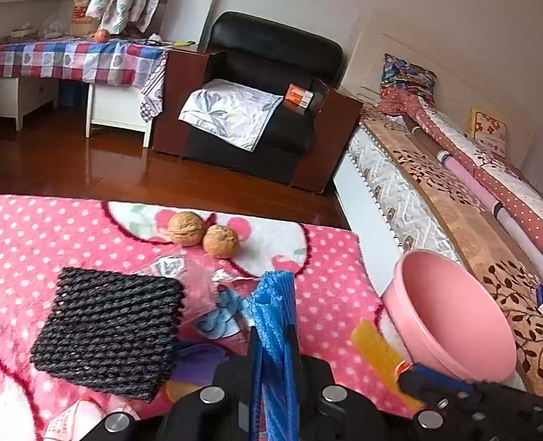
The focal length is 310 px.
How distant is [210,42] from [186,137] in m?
0.72

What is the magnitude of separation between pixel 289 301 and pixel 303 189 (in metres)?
1.53

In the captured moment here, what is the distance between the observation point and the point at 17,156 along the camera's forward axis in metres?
1.17

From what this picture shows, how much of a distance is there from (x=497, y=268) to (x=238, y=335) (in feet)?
2.03

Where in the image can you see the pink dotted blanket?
(1, 270)

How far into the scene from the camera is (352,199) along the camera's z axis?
1.33 metres

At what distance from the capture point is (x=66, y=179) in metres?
1.16

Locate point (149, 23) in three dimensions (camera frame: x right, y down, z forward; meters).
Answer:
(-0.702, -1.176, 1.440)

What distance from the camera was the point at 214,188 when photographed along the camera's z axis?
4.596 feet

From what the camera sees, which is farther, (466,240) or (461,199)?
(461,199)

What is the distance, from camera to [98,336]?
16.2 centimetres

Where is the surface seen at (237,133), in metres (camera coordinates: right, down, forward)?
(-0.152, -0.399, 1.368)

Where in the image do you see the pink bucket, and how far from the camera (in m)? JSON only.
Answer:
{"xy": [452, 315], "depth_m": 0.432}

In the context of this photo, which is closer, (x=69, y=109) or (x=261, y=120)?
(x=261, y=120)

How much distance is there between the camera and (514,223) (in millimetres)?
717

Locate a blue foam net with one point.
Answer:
(274,315)

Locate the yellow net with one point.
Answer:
[377, 355]

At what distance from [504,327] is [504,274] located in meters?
0.24

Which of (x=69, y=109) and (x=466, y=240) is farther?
(x=69, y=109)

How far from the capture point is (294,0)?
1.64 meters

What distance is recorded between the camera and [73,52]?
113.1 cm

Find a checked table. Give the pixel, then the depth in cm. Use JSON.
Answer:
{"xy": [71, 62], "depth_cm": 115.7}

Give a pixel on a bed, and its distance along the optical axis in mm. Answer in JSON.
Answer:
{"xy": [476, 199], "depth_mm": 884}
